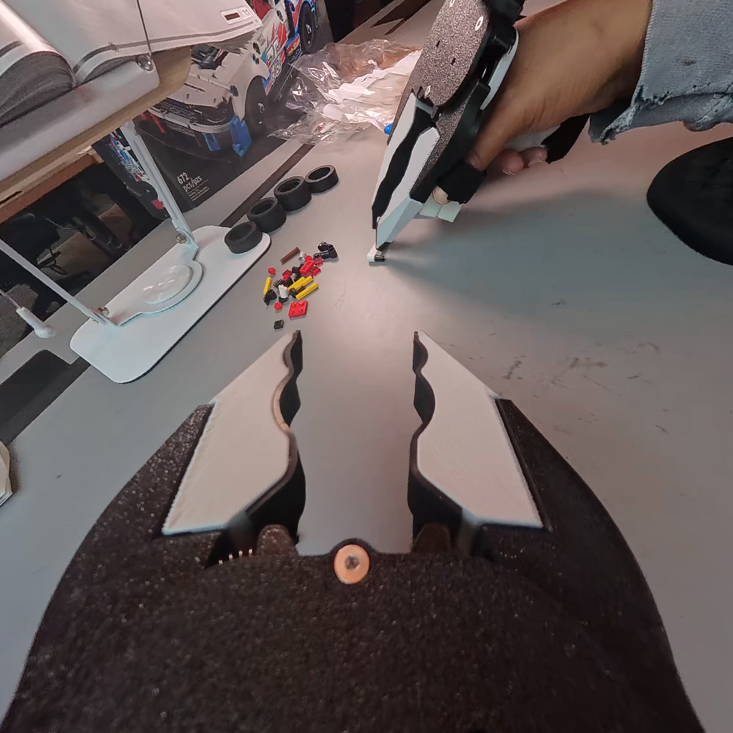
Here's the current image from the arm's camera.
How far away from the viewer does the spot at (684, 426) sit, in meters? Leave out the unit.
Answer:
0.150
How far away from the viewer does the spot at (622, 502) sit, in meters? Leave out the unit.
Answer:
0.140
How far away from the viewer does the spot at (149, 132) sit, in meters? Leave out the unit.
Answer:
0.417
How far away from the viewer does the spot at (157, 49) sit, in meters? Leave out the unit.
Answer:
0.250
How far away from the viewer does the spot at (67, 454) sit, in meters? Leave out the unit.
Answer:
0.258
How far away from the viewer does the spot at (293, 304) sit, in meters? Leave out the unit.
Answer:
0.280
